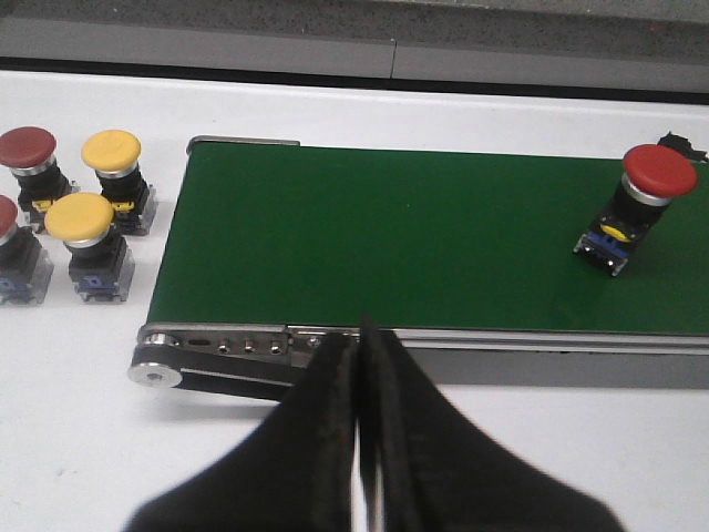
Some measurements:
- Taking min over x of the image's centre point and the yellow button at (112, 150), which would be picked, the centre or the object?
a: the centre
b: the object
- b
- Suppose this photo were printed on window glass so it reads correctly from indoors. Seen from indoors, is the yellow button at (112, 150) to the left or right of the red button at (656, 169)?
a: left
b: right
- a
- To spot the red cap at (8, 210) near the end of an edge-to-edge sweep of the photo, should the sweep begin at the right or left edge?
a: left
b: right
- b
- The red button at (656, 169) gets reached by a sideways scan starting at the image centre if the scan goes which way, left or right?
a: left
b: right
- b
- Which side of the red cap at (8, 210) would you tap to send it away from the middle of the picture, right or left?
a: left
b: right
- b
